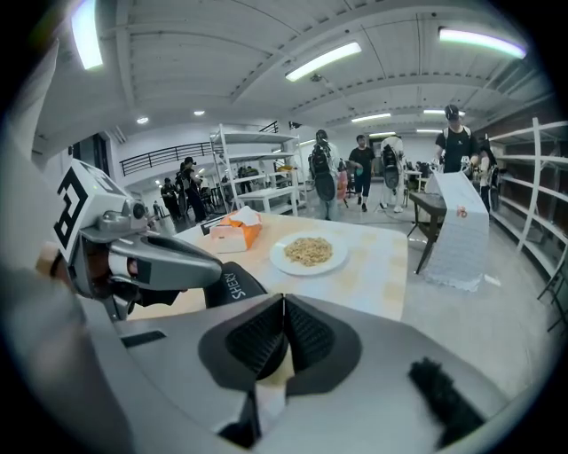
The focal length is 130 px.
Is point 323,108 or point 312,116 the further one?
point 312,116

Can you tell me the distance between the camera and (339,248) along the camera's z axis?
0.801 ft

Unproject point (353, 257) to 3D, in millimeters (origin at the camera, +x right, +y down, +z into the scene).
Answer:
(123, 56, 225)

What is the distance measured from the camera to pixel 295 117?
327.7 centimetres

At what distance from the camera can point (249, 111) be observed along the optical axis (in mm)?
2589

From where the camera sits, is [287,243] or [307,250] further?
[287,243]

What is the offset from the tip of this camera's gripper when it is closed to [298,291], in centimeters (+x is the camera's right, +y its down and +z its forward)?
(2.5, 4.0, 7.4)

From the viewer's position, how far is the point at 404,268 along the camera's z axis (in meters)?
0.170

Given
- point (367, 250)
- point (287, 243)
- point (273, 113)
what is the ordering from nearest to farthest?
point (367, 250) → point (287, 243) → point (273, 113)

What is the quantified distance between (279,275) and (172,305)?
19.7 cm

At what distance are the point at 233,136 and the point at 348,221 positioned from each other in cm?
257.7

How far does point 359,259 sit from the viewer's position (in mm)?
218

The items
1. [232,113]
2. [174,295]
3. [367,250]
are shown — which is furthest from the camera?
[232,113]

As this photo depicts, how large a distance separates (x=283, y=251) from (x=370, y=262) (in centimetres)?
16.7

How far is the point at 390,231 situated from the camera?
0.916ft

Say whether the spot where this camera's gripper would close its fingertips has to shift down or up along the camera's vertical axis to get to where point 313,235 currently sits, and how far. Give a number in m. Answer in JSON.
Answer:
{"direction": "up", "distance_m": 0.033}

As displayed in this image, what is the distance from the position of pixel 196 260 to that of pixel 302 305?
9.9cm

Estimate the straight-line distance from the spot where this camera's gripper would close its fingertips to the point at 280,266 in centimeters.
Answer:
12.3

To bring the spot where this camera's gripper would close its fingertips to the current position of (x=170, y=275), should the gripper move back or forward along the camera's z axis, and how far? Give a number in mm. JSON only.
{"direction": "back", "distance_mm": 21}

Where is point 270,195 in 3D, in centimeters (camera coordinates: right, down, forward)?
(-20.6, -40.5, 167.9)

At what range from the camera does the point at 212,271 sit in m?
0.114

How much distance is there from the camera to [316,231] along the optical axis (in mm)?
327

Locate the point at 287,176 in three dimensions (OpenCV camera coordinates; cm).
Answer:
(4.5, -135.7, 341.1)

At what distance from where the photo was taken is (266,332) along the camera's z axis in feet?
0.253

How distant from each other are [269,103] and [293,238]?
3.727 meters

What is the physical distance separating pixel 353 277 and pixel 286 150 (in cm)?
372.2

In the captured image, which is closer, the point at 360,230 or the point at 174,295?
the point at 174,295
